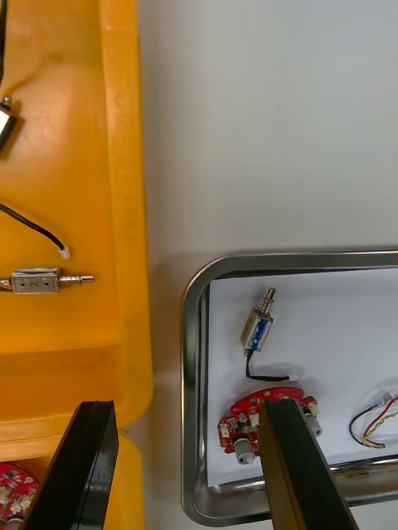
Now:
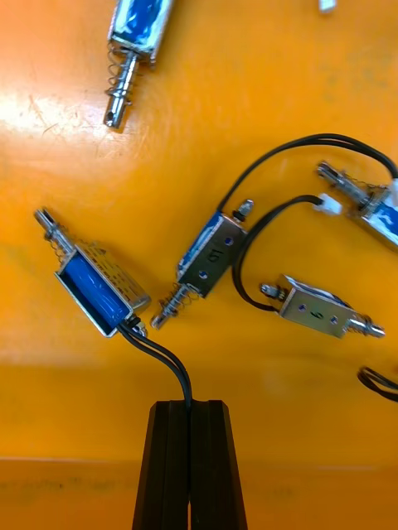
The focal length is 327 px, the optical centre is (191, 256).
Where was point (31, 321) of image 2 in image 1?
out of view
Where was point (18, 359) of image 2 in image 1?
out of view
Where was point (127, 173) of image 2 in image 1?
out of view
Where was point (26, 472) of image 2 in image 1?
out of view
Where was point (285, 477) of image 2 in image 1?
out of view
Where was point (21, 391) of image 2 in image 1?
out of view
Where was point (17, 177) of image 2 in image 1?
out of view
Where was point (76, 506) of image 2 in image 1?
out of view
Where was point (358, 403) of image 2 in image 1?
out of view
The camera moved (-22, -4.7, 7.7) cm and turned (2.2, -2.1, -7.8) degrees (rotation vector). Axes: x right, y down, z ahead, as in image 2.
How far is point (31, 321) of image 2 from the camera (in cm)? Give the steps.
Same point in image 1: out of view, so can't triangulate
Depth ≈ 13.3 cm
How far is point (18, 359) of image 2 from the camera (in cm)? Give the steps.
Same point in image 1: out of view, so can't triangulate
Depth ≈ 13.7 cm
